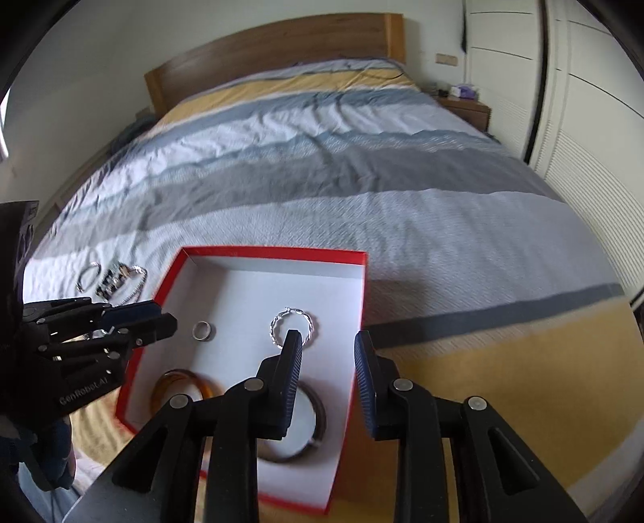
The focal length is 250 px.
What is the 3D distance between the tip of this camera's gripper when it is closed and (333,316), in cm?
8.5

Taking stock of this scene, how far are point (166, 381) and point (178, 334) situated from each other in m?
0.053

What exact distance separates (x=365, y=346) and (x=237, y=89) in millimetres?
1437

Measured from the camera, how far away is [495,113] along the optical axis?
1.016 metres

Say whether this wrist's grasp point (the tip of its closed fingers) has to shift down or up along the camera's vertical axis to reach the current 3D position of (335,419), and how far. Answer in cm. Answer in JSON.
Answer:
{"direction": "down", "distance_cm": 7.1}

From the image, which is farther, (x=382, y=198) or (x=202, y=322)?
(x=382, y=198)

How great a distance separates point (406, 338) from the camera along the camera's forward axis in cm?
19.0

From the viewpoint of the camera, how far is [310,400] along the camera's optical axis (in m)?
0.170

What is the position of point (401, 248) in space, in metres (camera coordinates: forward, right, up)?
(0.248, 0.076, 0.026)

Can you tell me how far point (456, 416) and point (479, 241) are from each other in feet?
0.755

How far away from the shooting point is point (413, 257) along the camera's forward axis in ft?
0.783

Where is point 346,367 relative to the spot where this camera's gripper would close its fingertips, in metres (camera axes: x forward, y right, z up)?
(0.057, 0.014, -0.037)

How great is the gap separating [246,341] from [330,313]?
0.262ft

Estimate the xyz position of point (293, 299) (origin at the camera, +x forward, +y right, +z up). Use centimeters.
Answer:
(22.9, -3.2, -2.4)

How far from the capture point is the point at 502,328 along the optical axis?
0.176m

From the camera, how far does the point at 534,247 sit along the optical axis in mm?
223

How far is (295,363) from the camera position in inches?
3.75

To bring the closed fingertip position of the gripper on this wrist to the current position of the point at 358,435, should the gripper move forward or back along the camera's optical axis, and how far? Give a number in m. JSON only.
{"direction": "forward", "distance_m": 0.021}

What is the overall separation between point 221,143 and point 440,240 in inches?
23.74

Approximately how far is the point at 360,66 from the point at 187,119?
96.2cm

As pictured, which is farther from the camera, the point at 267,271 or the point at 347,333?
the point at 267,271

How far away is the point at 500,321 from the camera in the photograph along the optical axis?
0.180 metres

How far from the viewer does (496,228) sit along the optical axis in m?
0.247

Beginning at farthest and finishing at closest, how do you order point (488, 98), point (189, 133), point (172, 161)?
point (488, 98) → point (189, 133) → point (172, 161)

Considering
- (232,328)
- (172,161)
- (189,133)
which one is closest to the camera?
(232,328)

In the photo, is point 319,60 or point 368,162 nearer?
point 368,162

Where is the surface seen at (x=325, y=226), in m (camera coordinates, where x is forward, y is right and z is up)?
(0.279, -0.002, 0.054)
